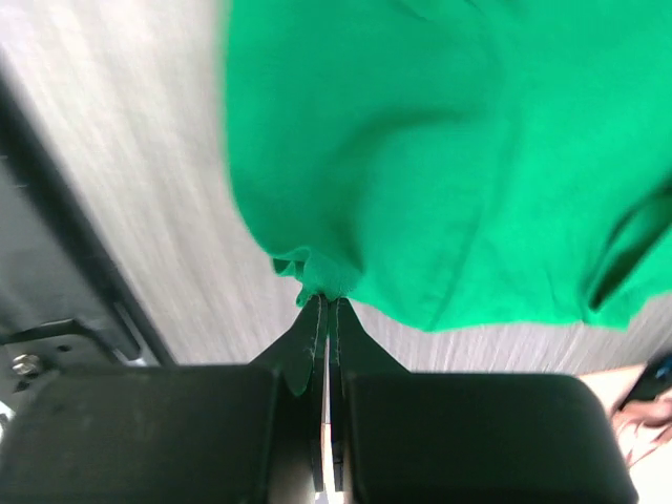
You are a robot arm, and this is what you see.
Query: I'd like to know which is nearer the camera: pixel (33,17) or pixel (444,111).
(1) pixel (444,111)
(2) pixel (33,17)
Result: (2) pixel (33,17)
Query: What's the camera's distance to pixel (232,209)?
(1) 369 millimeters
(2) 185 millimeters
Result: (2) 185 millimeters
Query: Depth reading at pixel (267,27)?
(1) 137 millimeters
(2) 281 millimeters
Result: (1) 137 millimeters
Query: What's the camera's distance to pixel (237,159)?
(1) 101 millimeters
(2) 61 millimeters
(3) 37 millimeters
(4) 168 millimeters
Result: (4) 168 millimeters
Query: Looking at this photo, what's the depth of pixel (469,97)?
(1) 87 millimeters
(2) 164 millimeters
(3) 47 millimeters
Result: (2) 164 millimeters
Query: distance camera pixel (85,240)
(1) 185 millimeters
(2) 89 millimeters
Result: (1) 185 millimeters
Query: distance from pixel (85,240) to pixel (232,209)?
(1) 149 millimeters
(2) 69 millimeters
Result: (2) 69 millimeters
